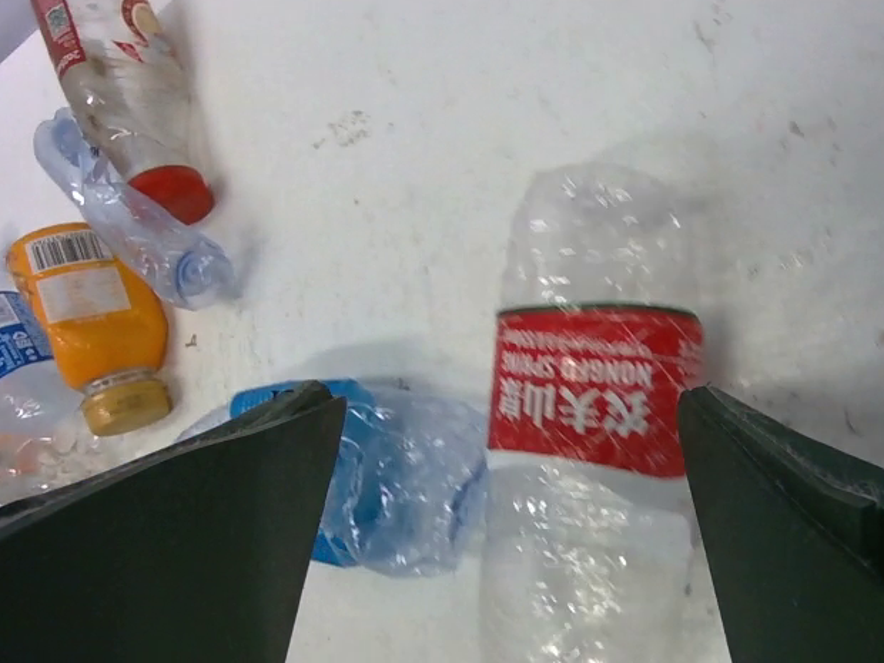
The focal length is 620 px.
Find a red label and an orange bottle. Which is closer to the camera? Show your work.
Red label: pixel (598, 367), depth: about 18.1 cm
Orange bottle: pixel (99, 310), depth: about 33.6 cm
Comparison: 18.1 < 33.6
Answer: red label
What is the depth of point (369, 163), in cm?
29.8
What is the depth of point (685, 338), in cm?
18.4
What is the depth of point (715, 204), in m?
0.218
